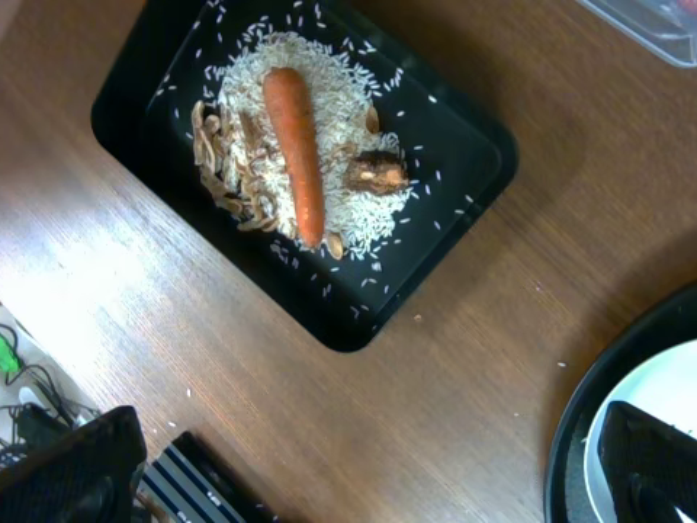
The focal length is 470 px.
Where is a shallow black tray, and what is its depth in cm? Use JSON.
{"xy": [469, 147], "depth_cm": 32.3}
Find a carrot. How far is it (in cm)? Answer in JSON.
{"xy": [285, 92], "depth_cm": 31.8}
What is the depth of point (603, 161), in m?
0.306
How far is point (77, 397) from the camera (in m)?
1.602
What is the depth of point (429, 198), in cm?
33.6
